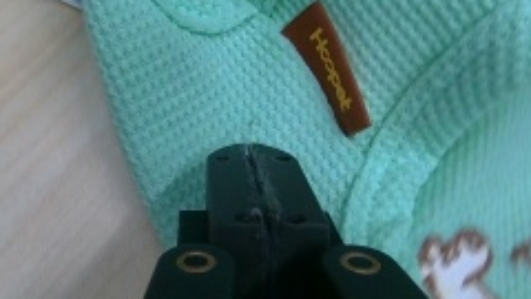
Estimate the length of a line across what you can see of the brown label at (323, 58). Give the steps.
Real span ≈ 3.0 cm
Edge pixels: (301, 14), (359, 131)
Span in the image = √((359 − 301)² + (131 − 14)²) = 131 px
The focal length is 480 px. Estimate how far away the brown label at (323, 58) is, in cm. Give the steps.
Depth = focal length × real span / span in the image = 480 × 3.0 / 131 = 11.0 cm
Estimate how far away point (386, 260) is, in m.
0.070
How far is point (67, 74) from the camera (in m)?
0.125
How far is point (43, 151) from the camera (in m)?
0.119
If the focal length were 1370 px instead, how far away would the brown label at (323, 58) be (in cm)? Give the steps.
Depth = focal length × real span / span in the image = 1370 × 3.0 / 131 = 31.4 cm
